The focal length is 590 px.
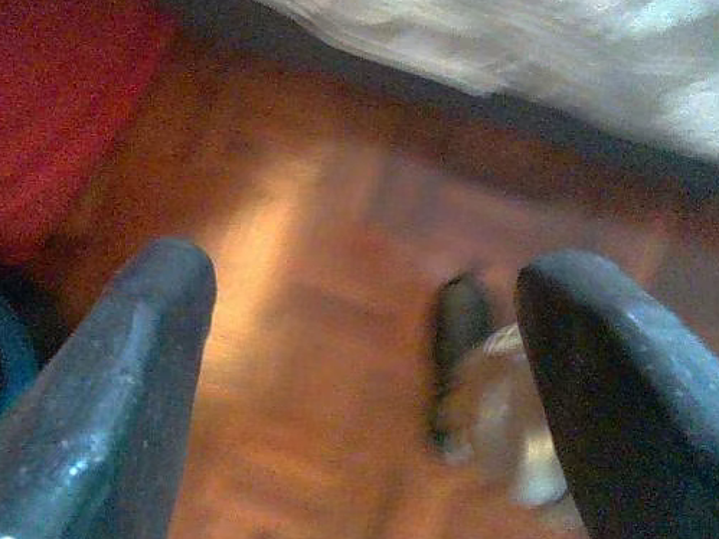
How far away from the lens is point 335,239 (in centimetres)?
69.1

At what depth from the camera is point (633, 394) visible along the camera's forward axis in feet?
0.23

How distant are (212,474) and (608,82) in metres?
0.61

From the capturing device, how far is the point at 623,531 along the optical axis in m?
0.07

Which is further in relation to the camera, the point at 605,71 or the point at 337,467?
the point at 337,467

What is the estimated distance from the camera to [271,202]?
700mm

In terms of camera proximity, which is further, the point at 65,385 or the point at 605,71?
the point at 605,71

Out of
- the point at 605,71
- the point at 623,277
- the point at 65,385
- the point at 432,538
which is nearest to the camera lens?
the point at 65,385

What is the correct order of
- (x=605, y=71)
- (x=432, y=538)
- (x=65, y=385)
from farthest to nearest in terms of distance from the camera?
(x=432, y=538) → (x=605, y=71) → (x=65, y=385)

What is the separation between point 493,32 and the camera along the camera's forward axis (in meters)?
0.35

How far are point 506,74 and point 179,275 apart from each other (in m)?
0.36

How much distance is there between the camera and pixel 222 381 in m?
0.71

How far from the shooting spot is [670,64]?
1.064 feet

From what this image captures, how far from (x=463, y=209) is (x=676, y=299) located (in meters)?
0.25

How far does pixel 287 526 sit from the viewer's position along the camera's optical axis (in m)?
0.70

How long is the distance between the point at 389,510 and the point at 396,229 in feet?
1.07

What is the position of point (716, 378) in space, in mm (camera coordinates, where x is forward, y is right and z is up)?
(65, 39, -12)

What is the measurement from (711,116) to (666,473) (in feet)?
1.22

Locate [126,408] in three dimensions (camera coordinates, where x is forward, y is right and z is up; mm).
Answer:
(59, -24, -14)

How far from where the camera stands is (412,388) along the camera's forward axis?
680mm

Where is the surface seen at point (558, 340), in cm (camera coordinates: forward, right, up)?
(9.0, 3.0, -1.1)

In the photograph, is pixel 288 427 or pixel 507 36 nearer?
pixel 507 36

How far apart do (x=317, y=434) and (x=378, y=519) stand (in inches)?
4.68
